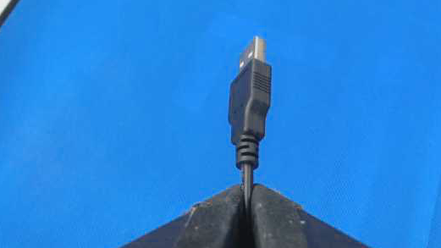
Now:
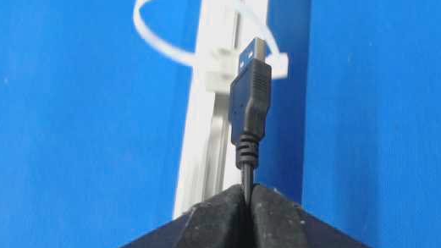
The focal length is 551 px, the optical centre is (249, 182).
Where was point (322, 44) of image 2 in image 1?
out of view
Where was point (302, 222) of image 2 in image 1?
on the gripper
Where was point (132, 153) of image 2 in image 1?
out of view
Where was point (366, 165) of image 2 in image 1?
out of view
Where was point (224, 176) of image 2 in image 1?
out of view
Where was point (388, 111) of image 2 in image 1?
out of view
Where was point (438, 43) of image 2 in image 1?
out of view
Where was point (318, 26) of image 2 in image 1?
out of view
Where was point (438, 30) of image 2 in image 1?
out of view
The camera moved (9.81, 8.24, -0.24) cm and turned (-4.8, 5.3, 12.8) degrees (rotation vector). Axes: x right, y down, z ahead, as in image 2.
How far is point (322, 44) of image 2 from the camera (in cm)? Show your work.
Same point in image 1: out of view, so can't triangulate
Depth: about 27.8 cm
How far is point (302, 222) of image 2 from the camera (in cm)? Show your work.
Same point in image 1: it moves with the camera, so can't triangulate
Depth: about 11.4 cm
